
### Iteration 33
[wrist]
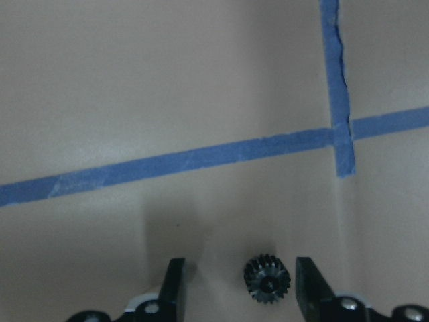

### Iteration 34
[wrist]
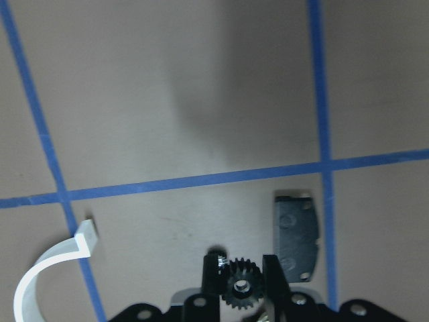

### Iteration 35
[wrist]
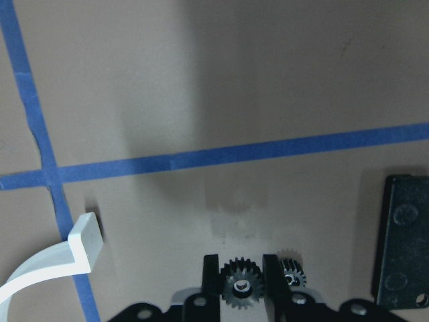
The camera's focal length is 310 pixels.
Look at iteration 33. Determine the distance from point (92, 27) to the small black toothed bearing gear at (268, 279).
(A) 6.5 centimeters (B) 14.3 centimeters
(B) 14.3 centimeters
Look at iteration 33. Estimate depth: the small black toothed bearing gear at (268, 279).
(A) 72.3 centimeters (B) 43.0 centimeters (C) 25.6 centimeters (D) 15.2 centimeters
(D) 15.2 centimeters
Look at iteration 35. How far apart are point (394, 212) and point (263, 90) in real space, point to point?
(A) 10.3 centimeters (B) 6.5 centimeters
(A) 10.3 centimeters
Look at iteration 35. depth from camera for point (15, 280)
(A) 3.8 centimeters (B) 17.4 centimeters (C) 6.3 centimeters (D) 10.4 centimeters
(B) 17.4 centimeters
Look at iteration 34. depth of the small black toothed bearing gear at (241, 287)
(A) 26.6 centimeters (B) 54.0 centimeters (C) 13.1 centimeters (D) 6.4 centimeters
(C) 13.1 centimeters
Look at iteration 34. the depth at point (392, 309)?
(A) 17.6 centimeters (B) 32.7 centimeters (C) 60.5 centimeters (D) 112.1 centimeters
(B) 32.7 centimeters
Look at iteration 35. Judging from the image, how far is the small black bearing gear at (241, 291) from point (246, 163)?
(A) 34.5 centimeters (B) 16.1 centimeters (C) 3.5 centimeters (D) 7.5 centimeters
(D) 7.5 centimeters
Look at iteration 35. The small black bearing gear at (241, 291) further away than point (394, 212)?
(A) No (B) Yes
(A) No
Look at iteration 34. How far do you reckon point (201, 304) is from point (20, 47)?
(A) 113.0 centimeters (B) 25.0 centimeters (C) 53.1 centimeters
(B) 25.0 centimeters
